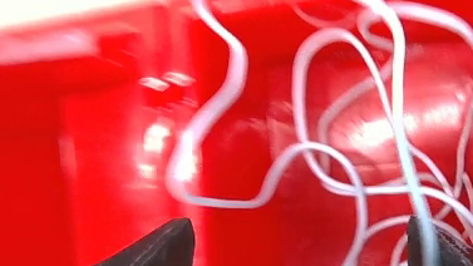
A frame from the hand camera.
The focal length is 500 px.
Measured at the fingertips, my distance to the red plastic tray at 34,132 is 0.176 metres.
